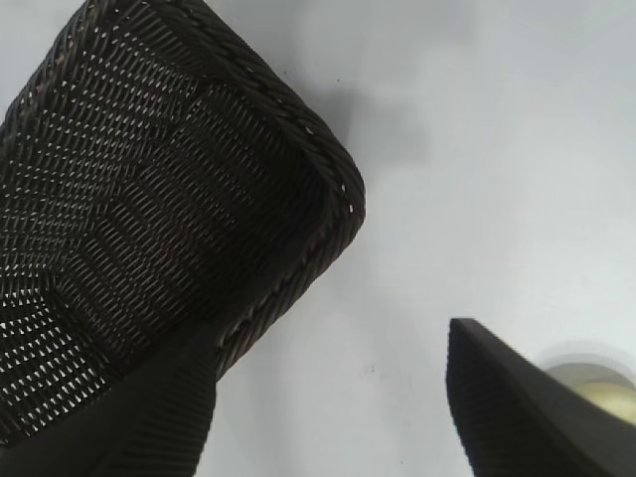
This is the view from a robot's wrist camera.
Prompt: distance camera the surface at (102, 384)
No need to be exact. Tell me briefly.
Response: Looks like 14in.

Prompt: Estimate the distance between the camera and the surface at (404, 75). No need to be exact. Tell me briefly.
Response: Somewhere near 12in.

Prompt: Which has the larger distance to the camera, the surface at (214, 217) or the surface at (616, 104)? Answer in a sentence.
Response: The surface at (214, 217) is deeper.

Prompt: Can you tell me which is farther away, the surface at (570, 198) or the surface at (133, 193)? Answer in a sentence.
Response: The surface at (133, 193) is the more distant one.

